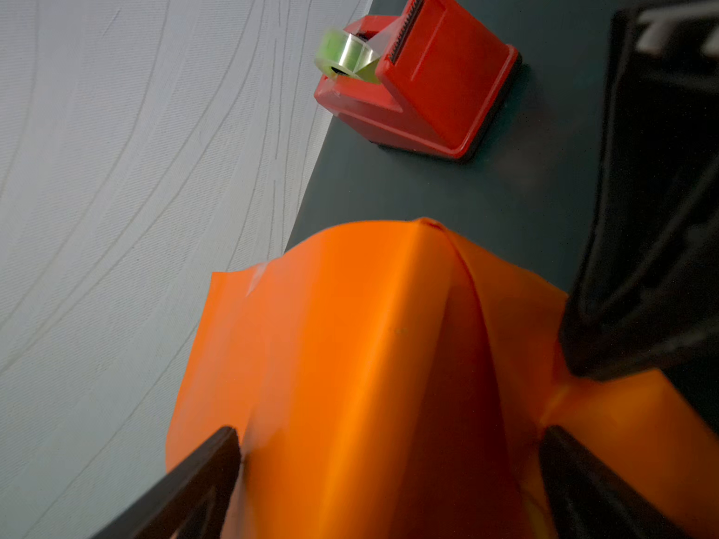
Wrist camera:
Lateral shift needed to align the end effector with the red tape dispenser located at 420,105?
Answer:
1.5 cm to the right
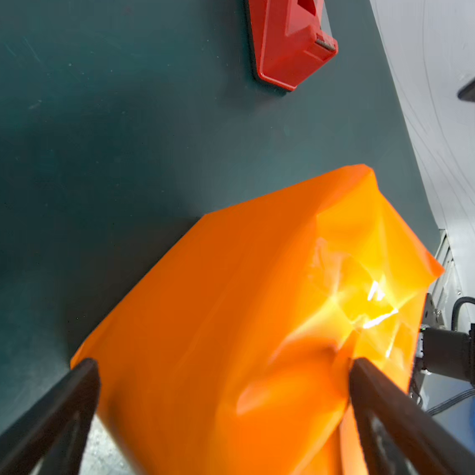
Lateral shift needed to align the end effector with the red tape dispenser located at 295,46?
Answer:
6.5 cm to the right
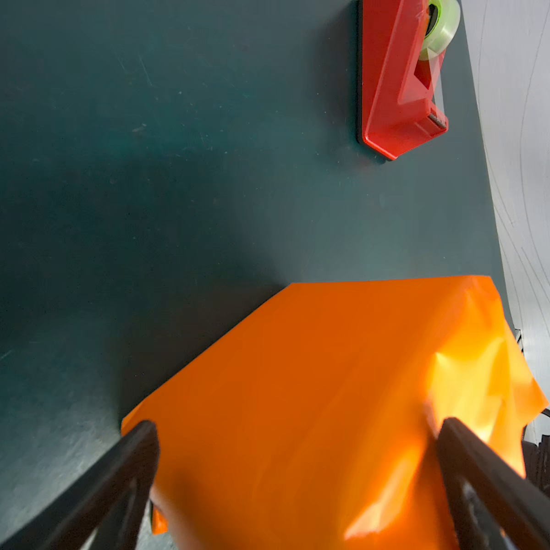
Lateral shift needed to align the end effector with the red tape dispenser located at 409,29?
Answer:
9.9 cm to the right
